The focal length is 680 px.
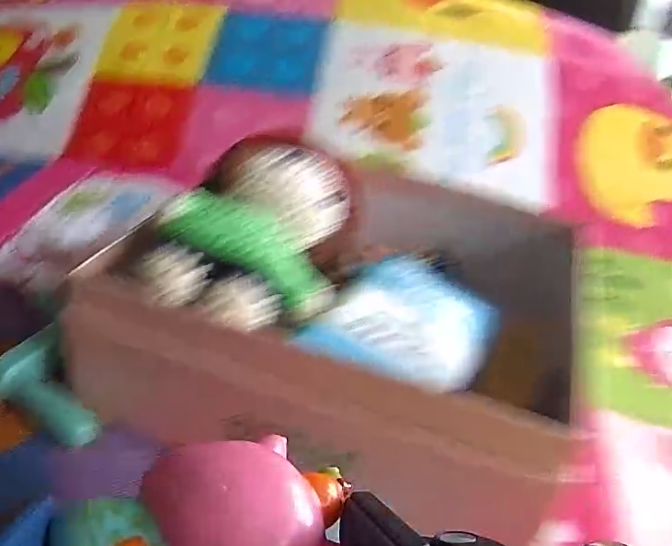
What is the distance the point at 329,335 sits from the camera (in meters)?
0.262

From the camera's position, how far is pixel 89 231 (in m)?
0.336

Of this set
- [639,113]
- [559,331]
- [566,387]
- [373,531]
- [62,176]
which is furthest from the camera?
[639,113]

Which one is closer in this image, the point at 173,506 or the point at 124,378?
the point at 173,506

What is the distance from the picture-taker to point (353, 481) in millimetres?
242

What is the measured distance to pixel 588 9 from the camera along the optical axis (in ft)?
3.461

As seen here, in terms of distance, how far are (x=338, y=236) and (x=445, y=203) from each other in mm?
103

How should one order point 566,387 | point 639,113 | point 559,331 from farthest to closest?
point 639,113, point 559,331, point 566,387

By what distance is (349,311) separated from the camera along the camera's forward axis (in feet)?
0.907

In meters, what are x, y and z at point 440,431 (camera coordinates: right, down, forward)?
(0.036, 0.052, 0.224)

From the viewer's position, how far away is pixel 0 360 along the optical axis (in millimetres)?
270

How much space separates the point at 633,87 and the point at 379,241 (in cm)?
34.6

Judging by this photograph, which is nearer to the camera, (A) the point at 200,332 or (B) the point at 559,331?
(A) the point at 200,332

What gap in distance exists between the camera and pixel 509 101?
570 mm

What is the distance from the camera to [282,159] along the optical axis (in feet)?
1.025

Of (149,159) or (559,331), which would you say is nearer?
(559,331)

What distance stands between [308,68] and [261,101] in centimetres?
5.3

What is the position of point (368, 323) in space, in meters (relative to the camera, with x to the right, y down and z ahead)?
(0.013, 0.020, 0.273)

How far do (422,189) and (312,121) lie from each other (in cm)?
18.7

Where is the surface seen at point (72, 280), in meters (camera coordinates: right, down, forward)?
(-0.100, 0.002, 0.249)

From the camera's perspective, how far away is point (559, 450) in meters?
0.212

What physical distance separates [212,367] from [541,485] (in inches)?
4.88
